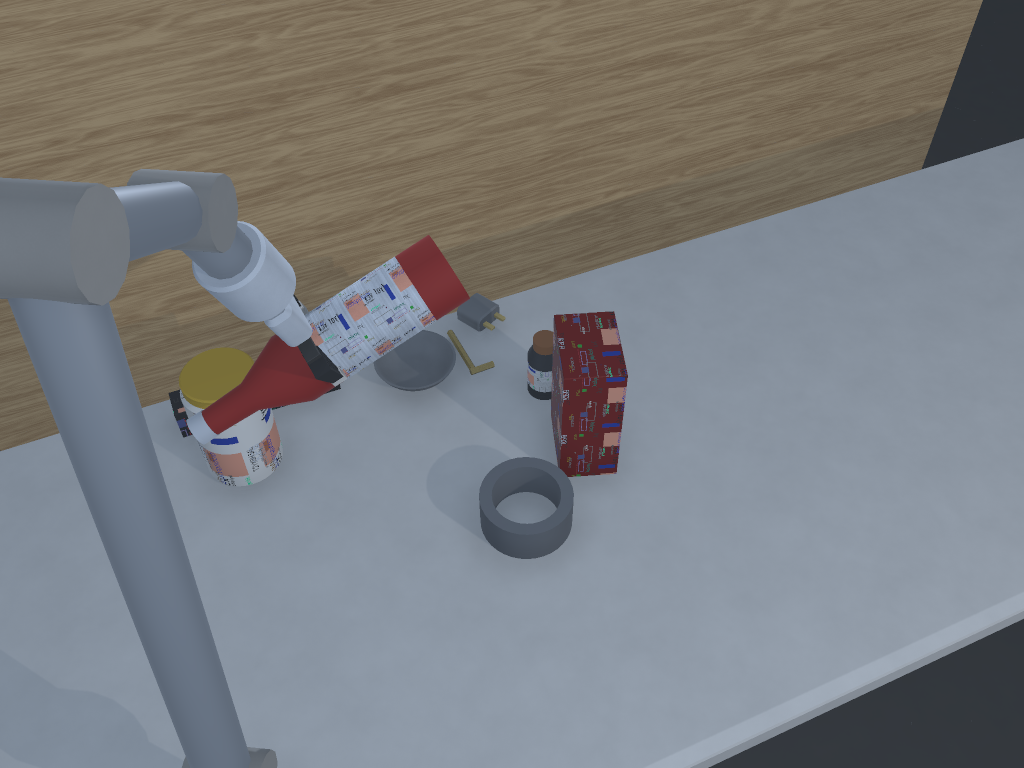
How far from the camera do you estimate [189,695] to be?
67.3cm

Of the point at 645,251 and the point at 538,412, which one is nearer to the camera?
the point at 538,412

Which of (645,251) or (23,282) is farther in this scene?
(645,251)

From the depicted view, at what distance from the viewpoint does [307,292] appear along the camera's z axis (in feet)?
5.403

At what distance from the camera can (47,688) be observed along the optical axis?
38.26 inches

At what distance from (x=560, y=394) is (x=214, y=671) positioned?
498 millimetres

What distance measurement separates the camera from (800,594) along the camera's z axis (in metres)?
1.034

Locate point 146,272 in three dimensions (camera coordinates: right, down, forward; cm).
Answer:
(-55.9, -17.1, 149.0)

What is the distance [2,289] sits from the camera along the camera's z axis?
17.90 inches

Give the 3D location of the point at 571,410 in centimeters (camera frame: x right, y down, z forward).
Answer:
(6.4, 2.9, 105.0)

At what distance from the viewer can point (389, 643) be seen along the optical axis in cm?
100.1

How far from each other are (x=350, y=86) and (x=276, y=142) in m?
0.136

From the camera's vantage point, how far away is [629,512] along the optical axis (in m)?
1.107

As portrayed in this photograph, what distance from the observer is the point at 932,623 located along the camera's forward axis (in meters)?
1.010

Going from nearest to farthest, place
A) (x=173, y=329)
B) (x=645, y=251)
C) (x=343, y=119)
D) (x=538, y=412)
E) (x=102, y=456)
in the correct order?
1. (x=102, y=456)
2. (x=538, y=412)
3. (x=343, y=119)
4. (x=173, y=329)
5. (x=645, y=251)

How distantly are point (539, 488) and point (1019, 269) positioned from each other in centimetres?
78.5

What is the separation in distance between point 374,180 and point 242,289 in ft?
2.647

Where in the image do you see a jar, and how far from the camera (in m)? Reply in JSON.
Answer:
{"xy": [242, 442], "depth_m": 1.076}
